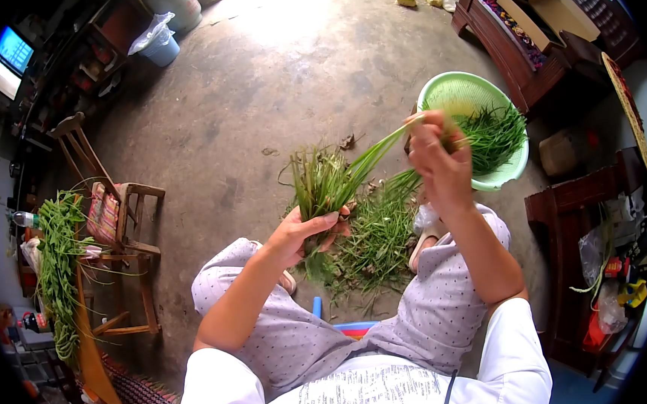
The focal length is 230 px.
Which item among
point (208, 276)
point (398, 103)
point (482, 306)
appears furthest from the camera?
point (398, 103)

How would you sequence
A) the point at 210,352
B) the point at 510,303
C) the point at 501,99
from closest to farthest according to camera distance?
the point at 510,303
the point at 210,352
the point at 501,99

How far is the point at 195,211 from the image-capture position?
0.944 m

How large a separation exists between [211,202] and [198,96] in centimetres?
62.6

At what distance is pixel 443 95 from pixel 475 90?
108 mm

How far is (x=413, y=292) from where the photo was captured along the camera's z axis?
1.620 ft

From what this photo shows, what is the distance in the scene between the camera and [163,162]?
1031 millimetres

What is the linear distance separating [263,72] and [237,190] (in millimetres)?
611

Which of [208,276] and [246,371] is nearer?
[246,371]

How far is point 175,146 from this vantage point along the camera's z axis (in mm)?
1041

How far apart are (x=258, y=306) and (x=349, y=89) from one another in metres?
0.913

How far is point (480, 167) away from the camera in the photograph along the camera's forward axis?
513 millimetres

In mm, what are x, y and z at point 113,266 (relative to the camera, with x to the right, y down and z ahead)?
(-1255, 402, 915)

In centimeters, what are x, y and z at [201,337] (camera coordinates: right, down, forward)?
(-20.4, 23.1, 30.4)

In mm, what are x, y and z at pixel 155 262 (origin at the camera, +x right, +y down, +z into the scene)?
(-851, 318, 922)

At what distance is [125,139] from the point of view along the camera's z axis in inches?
43.30

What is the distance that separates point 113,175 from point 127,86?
79.4cm

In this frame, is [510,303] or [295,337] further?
[295,337]

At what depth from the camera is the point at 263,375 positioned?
37.9 cm

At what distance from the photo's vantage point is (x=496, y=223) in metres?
0.334

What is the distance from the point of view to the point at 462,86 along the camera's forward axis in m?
0.510

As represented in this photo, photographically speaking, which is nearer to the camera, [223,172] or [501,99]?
[501,99]

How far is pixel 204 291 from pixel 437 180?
0.413 meters
